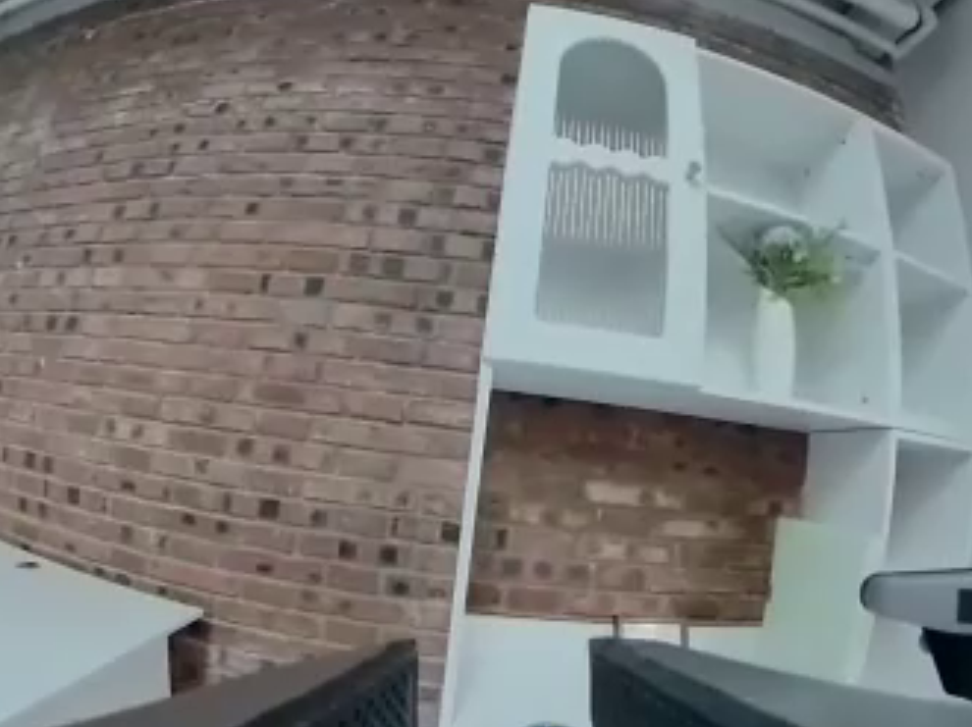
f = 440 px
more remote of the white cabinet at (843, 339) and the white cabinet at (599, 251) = the white cabinet at (843, 339)
